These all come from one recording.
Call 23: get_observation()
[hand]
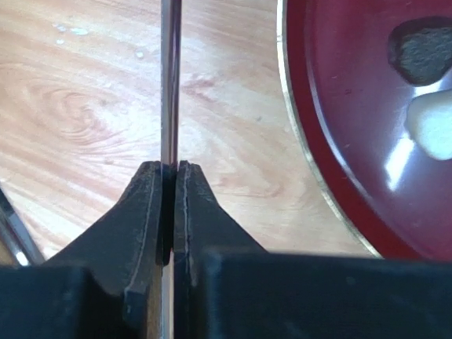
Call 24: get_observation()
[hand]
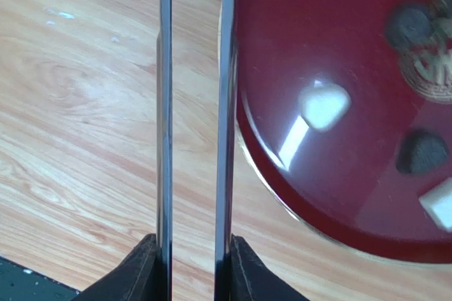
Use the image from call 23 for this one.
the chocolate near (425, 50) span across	28 mm
